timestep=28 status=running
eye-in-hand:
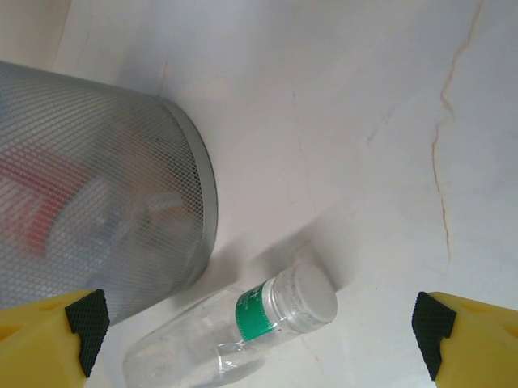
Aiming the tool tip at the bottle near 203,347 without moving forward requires 0.04 m to the left and 0.13 m down.
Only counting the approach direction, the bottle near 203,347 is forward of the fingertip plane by 0.08 m.
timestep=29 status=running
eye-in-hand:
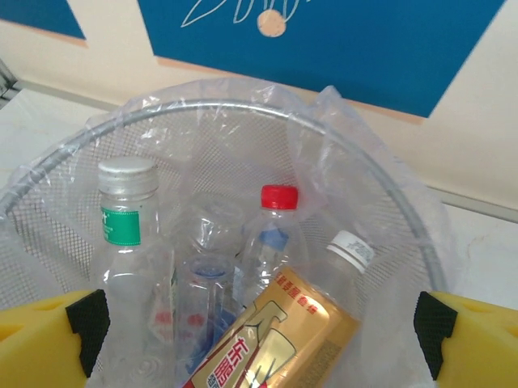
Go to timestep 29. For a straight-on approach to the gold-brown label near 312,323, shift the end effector 0.03 m to the right and 0.08 m down.
